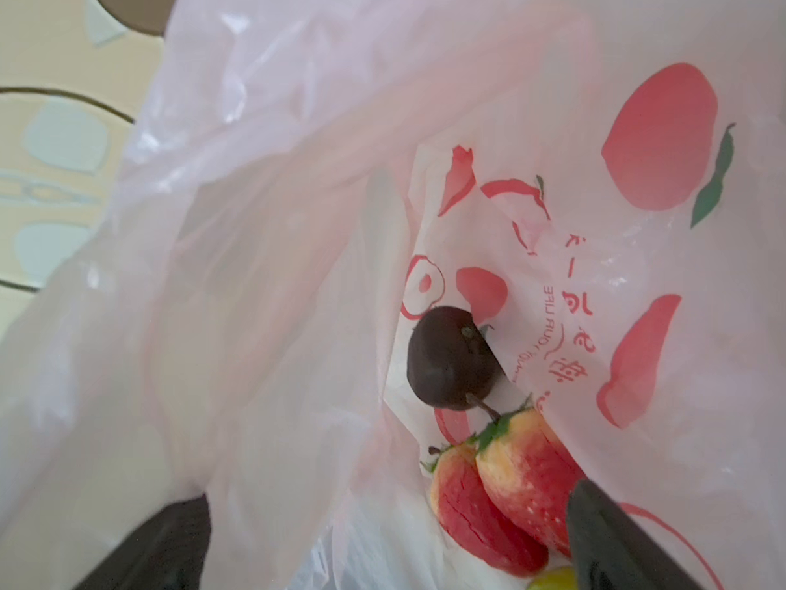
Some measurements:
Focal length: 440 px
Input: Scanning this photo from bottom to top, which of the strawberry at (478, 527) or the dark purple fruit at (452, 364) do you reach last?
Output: the dark purple fruit
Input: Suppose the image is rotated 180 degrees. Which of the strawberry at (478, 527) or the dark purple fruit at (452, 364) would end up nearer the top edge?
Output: the strawberry
